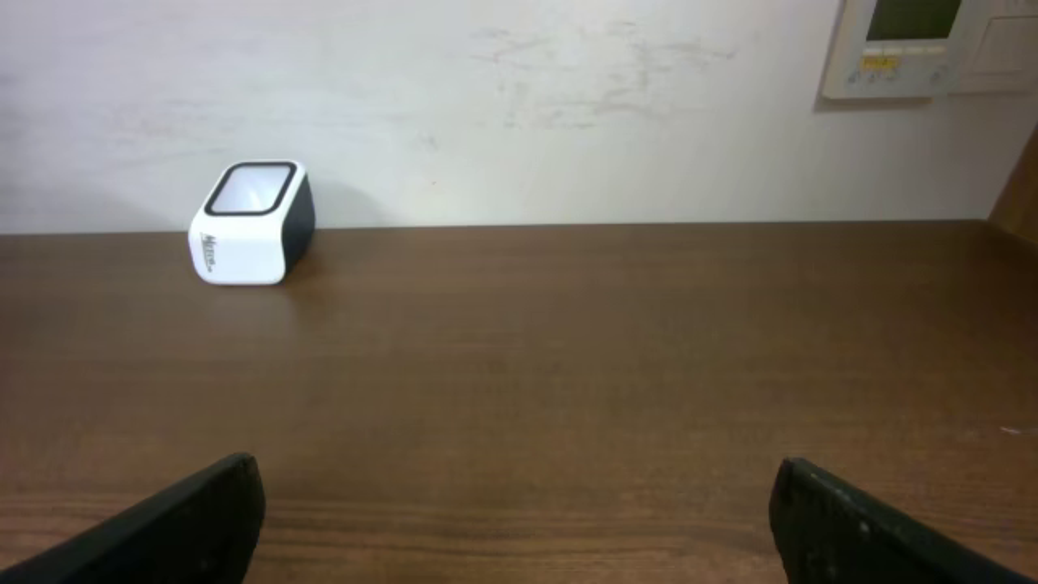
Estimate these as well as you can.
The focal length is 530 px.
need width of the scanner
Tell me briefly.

Around 11.6 cm across.

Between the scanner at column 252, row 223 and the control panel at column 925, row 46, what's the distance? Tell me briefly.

Somewhere around 69.7 cm.

